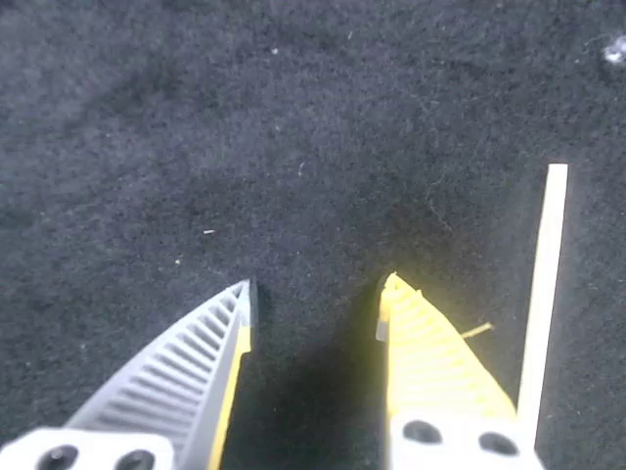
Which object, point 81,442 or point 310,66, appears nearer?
point 81,442

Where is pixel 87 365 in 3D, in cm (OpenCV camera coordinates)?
(-7.6, 4.4, 15.0)

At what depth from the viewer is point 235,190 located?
0.153 m

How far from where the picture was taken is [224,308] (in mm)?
110

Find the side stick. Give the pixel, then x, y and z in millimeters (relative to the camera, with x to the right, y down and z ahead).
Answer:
(545, 294), at (88, 23, 167)

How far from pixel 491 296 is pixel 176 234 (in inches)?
4.59

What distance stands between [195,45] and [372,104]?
6.5 centimetres

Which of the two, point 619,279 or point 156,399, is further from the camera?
point 619,279

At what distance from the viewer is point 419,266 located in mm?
160

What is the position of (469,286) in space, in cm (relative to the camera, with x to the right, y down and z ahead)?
(5.8, 1.9, 16.4)

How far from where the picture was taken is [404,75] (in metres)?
0.159

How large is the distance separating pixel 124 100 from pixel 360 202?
8.9 centimetres

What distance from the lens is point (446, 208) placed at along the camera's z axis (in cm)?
16.2

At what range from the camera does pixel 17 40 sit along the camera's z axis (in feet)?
0.475

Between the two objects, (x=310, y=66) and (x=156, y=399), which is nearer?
(x=156, y=399)

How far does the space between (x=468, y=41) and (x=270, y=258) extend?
0.108m

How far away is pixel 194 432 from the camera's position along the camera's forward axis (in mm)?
75

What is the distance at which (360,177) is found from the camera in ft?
0.519
